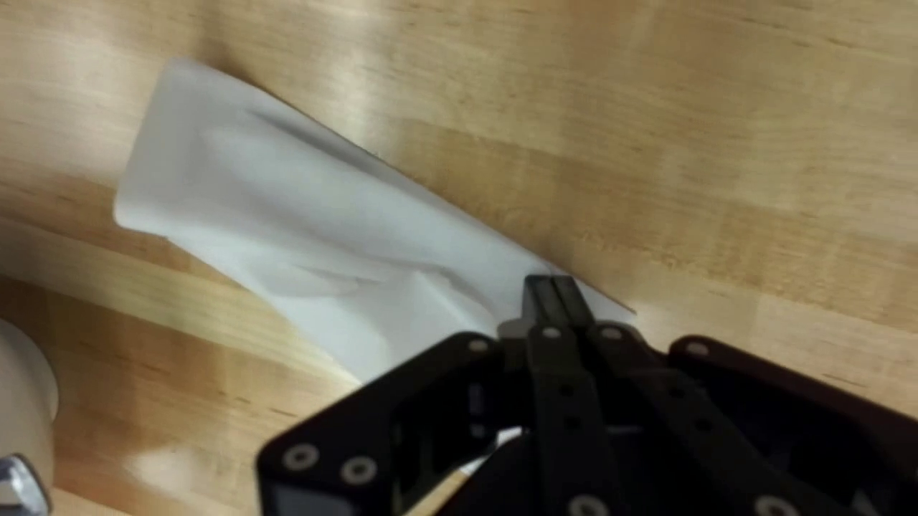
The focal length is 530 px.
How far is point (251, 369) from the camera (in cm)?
21.4
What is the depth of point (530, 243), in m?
0.18
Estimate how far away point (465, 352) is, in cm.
11.6
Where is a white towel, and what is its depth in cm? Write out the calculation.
Location: (387, 273)
Endpoints: (278, 310), (372, 156)
Apparent size = sqrt((372 - 278)**2 + (310 - 156)**2) = 180 px
Actual size ~ 6.8 cm
Distance from the camera = focal length * actual size / apparent size = 530 * 6.8 / 180 = 20.0 cm
